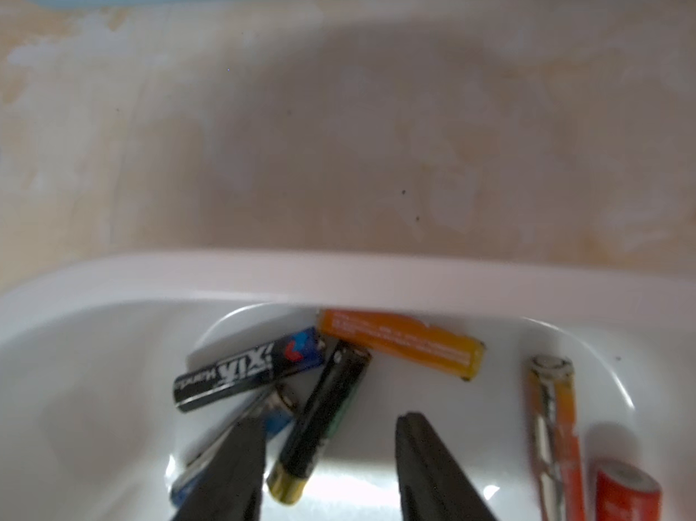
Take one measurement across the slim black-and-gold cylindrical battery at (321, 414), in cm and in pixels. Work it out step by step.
True size ≈ 4.3 cm
Endpoints: (277, 500), (357, 347)
Size in the image = √((357 - 277)² + (500 - 347)²) = 173 px
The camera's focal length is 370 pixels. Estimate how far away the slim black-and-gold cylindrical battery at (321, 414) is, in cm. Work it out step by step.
Depth = focal length · true size / size in the image = 370 · 4.3 / 173 = 9.2 cm
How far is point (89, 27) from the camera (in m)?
0.113
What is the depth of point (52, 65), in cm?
11.4
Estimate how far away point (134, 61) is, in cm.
11.2
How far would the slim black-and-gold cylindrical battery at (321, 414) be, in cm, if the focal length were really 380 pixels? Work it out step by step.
Depth = focal length · true size / size in the image = 380 · 4.3 / 173 = 9.4 cm
